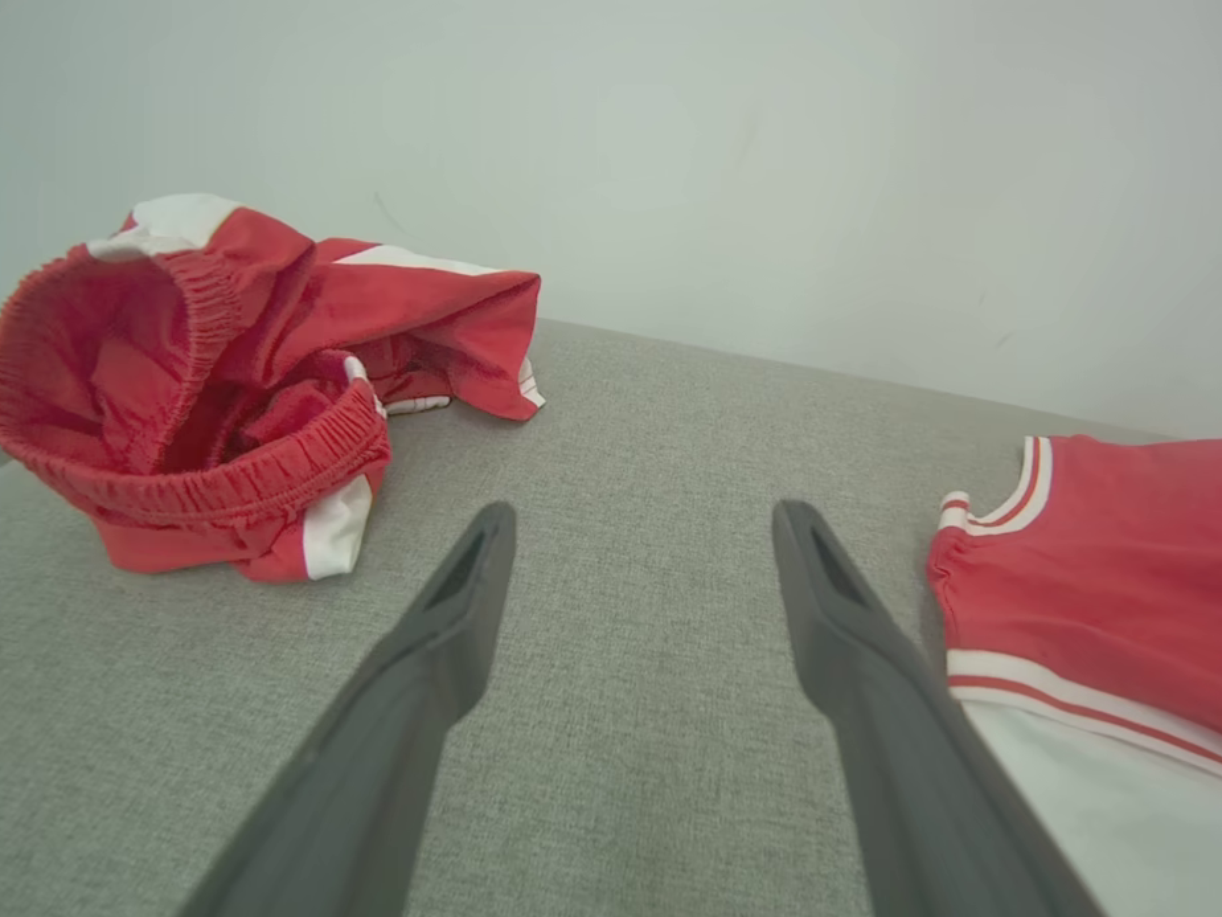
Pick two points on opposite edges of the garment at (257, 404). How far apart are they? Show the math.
Actual size ≈ 12.0 cm
Edge pixels: (219, 561), (299, 233)
Size in the image = sqrt((299 - 219)^2 + (561 - 233)^2) = 338 px
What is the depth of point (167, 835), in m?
0.154
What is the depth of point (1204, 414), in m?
0.587
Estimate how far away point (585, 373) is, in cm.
36.8
